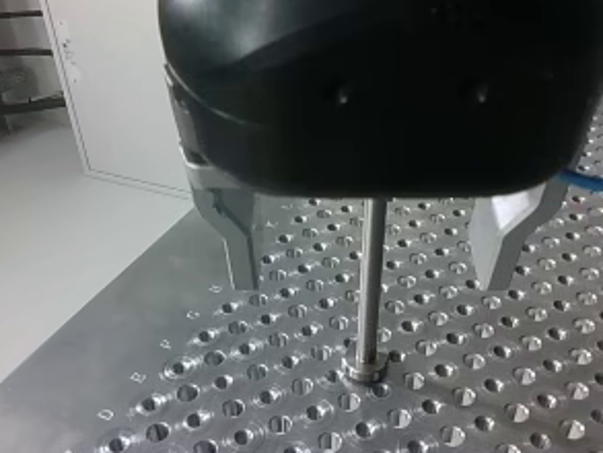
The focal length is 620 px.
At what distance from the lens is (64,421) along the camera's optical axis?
237 millimetres

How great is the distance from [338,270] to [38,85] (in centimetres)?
186.0

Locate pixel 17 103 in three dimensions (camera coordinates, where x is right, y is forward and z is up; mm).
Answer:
(-839, 1895, 361)

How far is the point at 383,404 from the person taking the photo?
0.784 feet

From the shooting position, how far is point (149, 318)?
28.3cm

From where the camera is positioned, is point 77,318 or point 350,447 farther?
point 77,318

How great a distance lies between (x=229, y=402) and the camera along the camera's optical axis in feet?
0.796

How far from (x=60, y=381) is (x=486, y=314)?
0.603ft

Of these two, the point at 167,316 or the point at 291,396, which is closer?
the point at 291,396

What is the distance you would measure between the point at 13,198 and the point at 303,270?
60.67 inches

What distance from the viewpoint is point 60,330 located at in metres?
0.278

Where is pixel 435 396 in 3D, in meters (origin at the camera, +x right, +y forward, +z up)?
(0.052, 0.242, -0.067)

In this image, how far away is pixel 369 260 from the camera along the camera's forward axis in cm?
22.1

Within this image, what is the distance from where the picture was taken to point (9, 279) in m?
1.388

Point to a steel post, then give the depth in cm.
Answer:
(369, 285), 22.7 cm

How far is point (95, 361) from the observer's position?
26.2 centimetres

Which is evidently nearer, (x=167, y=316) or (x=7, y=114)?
(x=167, y=316)

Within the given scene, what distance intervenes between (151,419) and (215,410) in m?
0.024
